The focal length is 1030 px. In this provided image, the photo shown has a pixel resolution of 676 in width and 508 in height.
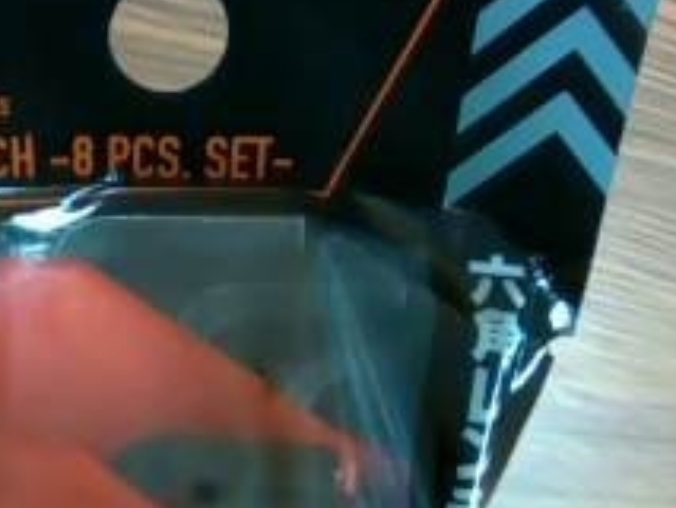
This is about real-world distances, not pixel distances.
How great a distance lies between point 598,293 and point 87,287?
0.155 meters

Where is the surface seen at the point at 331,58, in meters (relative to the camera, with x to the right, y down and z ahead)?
(-0.001, -0.015, 0.081)

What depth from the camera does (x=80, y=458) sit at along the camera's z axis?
0.074m

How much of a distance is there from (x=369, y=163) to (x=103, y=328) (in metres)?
0.025

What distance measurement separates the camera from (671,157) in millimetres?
225

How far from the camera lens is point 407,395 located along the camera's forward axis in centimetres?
8.4

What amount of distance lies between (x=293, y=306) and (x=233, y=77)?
1.8 centimetres

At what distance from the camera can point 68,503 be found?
0.241 feet

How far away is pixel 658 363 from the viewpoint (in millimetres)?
229

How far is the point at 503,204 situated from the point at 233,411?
0.094ft

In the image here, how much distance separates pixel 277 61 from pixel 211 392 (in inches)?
1.01

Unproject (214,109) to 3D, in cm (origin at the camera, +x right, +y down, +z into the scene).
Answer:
(-1.0, -1.1, 8.1)

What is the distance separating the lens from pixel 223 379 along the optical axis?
0.256 feet

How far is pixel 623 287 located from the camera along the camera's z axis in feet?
0.723

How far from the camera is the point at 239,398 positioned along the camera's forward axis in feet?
0.256

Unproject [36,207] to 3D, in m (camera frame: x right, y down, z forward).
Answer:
(-0.024, -0.004, 0.080)

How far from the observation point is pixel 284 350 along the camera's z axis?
0.263ft
